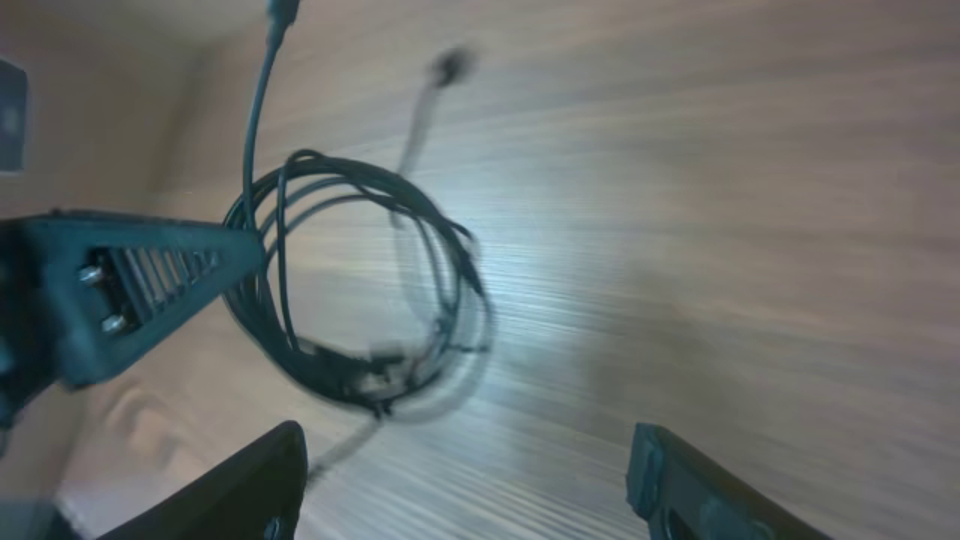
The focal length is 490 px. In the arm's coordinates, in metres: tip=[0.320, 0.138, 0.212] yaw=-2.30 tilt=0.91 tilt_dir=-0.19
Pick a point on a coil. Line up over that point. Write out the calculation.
Coil: at (362, 285)
Where the gripper would land: (695, 436)
Error right in the image: about -0.279 m
Error up in the image: about 0.130 m
Image right, in the arm's axes = (cos(yaw), sin(yaw)) = (cos(-2.30), sin(-2.30)) = (-0.666, -0.746)
Image up, in the arm's axes = (-sin(yaw), cos(yaw)) = (0.746, -0.666)
Move = error right * image right + error up * image up = -0.279 * (-0.666, -0.746) + 0.130 * (0.746, -0.666) = (0.283, 0.122) m
Target = tip + move = (0.320, 0.138) + (0.283, 0.122) = (0.603, 0.260) m
Length of the move = sqrt(0.283^2 + 0.122^2) = 0.308 m
Lined up before moving (within 0.02 m)? 0.308 >= 0.02, so no
